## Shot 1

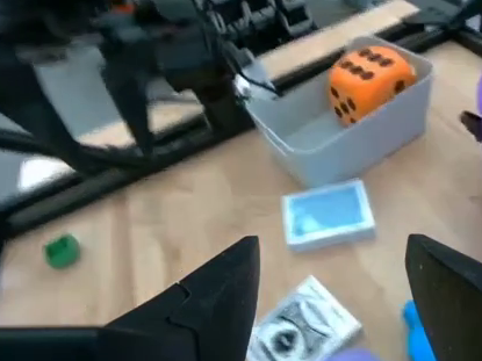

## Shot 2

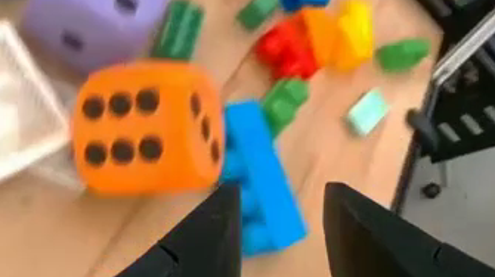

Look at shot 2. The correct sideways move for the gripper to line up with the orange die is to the left.
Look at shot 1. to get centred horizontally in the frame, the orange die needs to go left.
